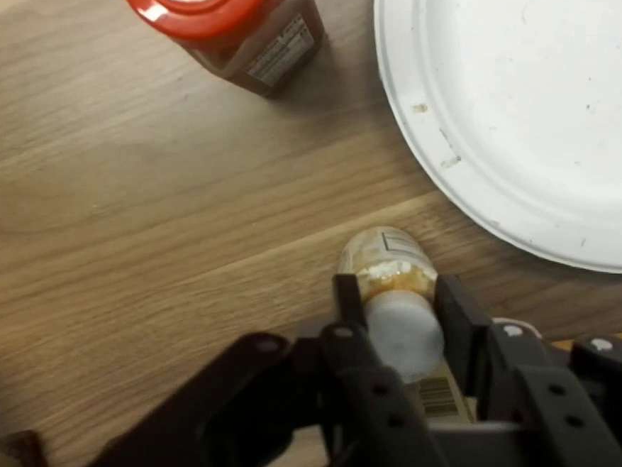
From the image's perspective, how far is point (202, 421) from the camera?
9.4cm

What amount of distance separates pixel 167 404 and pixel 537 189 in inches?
7.48

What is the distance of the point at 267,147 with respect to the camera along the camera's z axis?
24.6cm

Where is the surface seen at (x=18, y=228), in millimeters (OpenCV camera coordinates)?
(-151, -3, 267)

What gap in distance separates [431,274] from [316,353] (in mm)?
63

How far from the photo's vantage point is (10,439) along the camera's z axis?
279mm

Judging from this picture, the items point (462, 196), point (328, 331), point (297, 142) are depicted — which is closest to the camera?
point (328, 331)

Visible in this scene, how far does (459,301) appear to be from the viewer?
148 millimetres

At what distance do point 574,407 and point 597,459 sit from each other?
15 millimetres

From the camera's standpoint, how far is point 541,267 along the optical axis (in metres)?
0.243

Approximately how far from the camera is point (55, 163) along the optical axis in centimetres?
25.9

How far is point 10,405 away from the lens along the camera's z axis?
286mm

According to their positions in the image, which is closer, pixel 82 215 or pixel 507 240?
pixel 507 240

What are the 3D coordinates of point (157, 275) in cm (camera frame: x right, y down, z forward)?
(-7.8, 2.1, 26.3)

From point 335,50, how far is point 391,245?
0.098 m

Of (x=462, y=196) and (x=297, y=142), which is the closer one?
(x=462, y=196)

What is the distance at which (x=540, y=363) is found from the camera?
0.373 feet

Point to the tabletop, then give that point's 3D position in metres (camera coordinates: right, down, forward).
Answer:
(62, 213), at (-0.127, -0.010, 0.263)
